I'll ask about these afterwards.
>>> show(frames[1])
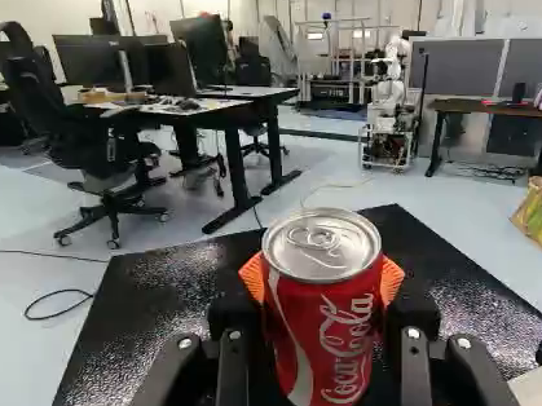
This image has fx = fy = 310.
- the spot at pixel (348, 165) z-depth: 10 feet
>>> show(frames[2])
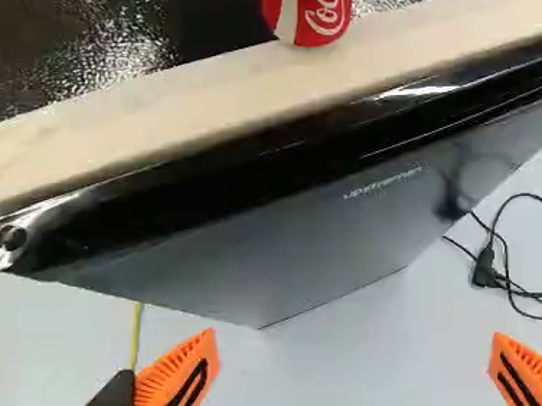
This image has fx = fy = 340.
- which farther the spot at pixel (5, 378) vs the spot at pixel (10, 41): the spot at pixel (5, 378)
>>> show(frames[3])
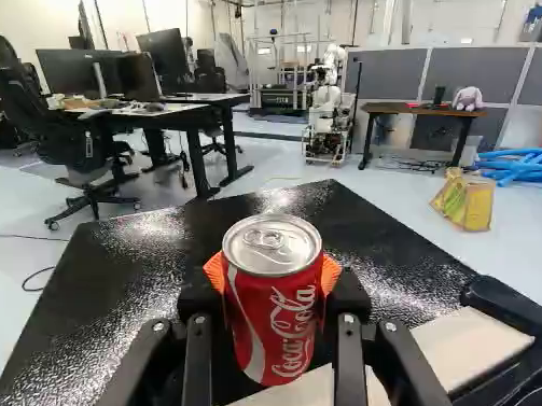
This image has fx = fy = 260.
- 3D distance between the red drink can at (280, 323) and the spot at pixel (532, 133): 12 feet
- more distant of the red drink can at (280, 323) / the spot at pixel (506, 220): the spot at pixel (506, 220)
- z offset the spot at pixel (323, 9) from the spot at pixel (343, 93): 11 feet
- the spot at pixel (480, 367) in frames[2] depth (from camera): 3 feet
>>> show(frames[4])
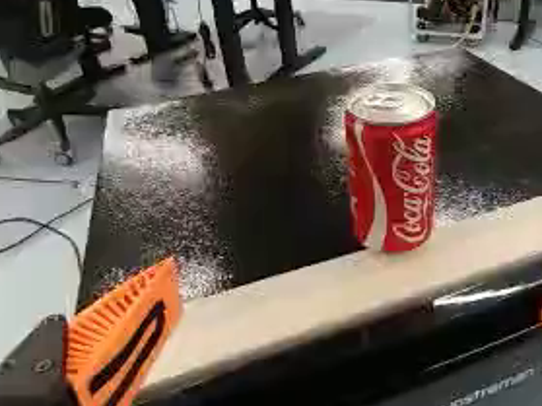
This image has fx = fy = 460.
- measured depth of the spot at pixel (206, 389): 1 foot
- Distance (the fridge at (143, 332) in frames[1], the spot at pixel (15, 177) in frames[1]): 13 feet
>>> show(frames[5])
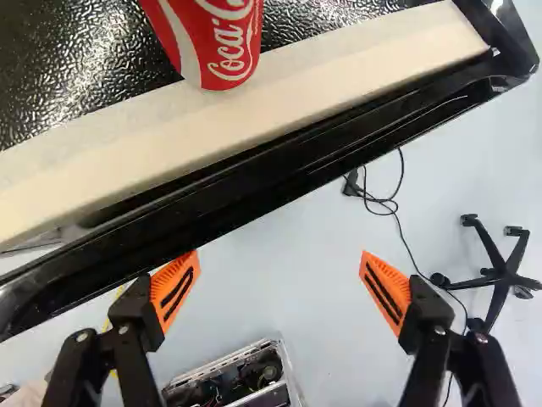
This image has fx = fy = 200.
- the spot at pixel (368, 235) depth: 3 feet
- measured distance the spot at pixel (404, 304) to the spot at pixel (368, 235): 3 feet
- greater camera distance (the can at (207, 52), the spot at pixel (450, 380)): the spot at pixel (450, 380)
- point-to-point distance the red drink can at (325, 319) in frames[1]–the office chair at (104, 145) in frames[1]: 7 feet
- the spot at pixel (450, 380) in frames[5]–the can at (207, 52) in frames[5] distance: 6 feet
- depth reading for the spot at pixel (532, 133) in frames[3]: 9 feet
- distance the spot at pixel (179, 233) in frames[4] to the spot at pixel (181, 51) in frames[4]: 10 feet
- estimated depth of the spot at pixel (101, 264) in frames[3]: 1 foot
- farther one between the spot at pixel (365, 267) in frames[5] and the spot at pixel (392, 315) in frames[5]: the spot at pixel (365, 267) in frames[5]
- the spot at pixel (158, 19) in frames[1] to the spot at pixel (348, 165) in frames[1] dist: 17 feet
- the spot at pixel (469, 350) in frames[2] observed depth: 3 feet
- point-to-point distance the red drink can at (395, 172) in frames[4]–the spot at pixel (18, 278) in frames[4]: 5 feet
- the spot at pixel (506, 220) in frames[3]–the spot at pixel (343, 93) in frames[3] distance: 7 feet
